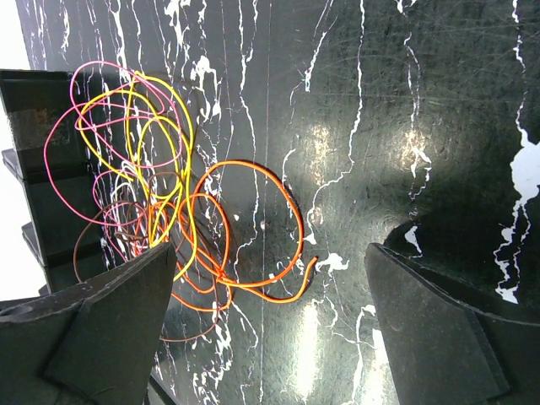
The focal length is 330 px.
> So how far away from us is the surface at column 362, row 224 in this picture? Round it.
16 centimetres
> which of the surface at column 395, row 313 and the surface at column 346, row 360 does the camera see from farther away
the surface at column 346, row 360
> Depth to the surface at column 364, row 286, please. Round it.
17 centimetres
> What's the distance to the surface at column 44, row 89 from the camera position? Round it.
38 centimetres
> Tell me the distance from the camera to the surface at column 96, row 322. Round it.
8 centimetres
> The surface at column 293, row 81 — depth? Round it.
17 centimetres
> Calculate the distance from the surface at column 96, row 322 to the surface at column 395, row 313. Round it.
9 centimetres
